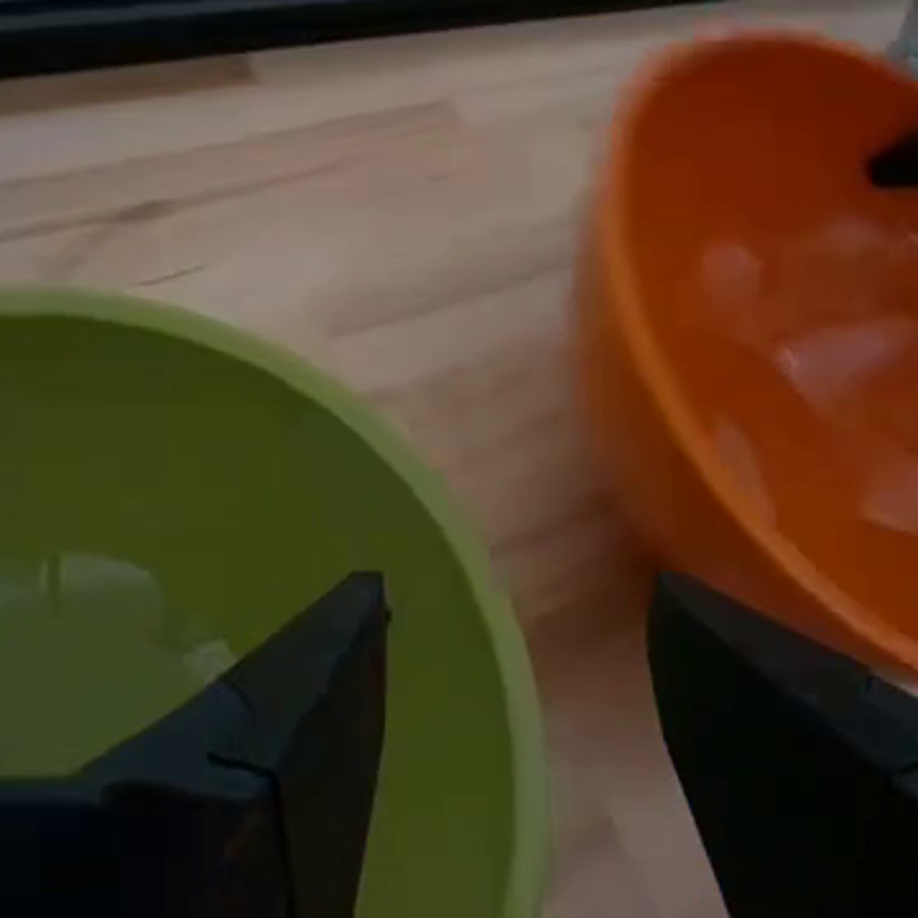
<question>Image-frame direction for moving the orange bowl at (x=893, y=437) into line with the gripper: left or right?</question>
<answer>left</answer>
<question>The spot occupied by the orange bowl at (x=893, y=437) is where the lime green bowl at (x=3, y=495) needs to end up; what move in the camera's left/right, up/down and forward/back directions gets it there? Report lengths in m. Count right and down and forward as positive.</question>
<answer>[+0.26, -0.02, +0.10]</answer>
